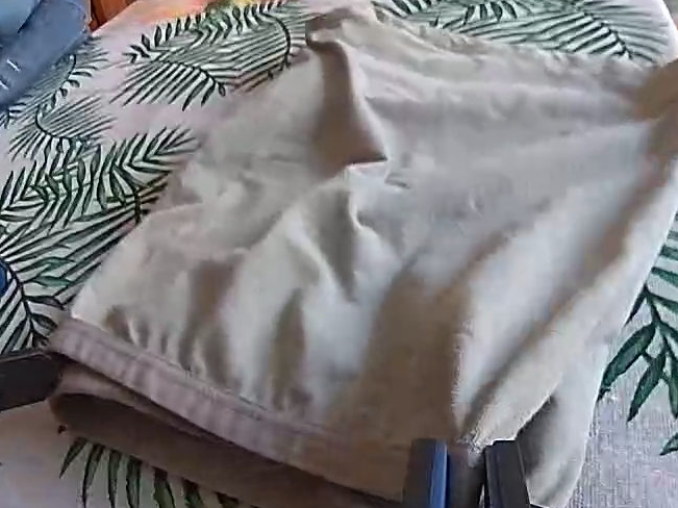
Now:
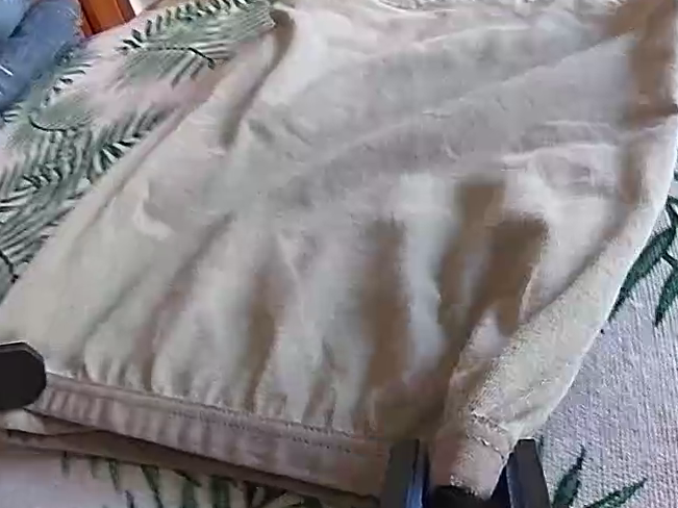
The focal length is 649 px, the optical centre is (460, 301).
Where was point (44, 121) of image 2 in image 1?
[51, 126]
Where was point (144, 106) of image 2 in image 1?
[154, 128]
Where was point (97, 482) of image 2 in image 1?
out of view
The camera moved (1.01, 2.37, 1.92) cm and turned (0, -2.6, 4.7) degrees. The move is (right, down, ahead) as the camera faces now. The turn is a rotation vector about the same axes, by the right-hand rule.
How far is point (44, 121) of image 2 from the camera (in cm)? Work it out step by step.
Same point in image 1: (51, 126)
Lens distortion: too large to triangulate
Depth ≈ 35.0 cm
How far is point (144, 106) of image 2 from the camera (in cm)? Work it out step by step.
Same point in image 1: (154, 128)
Lens distortion: too large to triangulate
Depth ≈ 32.5 cm
